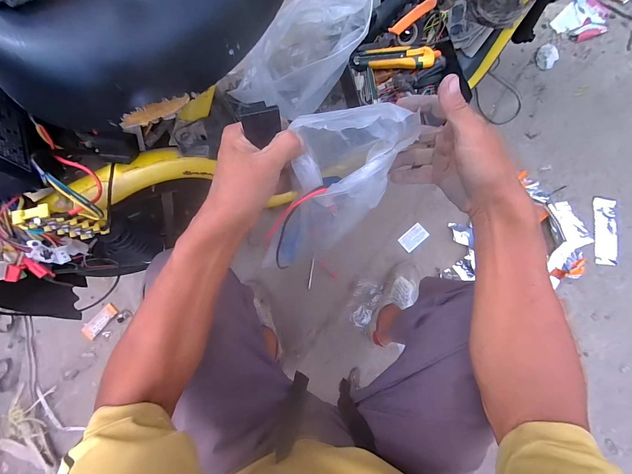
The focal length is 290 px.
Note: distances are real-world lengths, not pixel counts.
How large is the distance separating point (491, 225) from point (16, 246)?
1.775ft

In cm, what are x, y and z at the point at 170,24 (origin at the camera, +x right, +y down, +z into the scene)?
(-12.8, -18.6, 25.1)

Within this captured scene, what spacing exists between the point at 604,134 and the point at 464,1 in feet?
2.258

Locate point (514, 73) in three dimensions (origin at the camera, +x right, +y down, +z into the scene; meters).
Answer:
(0.659, -0.546, 0.950)

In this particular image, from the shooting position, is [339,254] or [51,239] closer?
[51,239]

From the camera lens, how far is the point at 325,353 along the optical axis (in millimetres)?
854

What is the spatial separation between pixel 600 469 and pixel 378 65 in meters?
0.634

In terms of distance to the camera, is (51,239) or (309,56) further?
(309,56)

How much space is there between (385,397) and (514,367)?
0.211m

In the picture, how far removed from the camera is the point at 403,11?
573 mm

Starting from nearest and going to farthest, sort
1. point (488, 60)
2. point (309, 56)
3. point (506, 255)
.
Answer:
1. point (506, 255)
2. point (309, 56)
3. point (488, 60)

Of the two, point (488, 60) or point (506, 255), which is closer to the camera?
point (506, 255)

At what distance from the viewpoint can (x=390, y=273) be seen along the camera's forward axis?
855mm

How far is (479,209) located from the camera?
0.301 m

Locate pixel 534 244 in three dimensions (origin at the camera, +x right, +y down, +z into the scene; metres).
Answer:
(0.215, 0.007, 0.281)

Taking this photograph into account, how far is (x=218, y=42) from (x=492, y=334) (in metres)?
0.413

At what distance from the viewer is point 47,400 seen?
82.5 cm

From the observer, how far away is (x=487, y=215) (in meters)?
0.296

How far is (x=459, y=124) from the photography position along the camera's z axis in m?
0.271

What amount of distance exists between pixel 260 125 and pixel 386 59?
17.10 inches

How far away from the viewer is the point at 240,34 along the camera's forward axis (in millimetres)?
293

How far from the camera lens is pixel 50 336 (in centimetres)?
86.2

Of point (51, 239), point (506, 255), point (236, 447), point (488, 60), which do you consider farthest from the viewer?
point (488, 60)
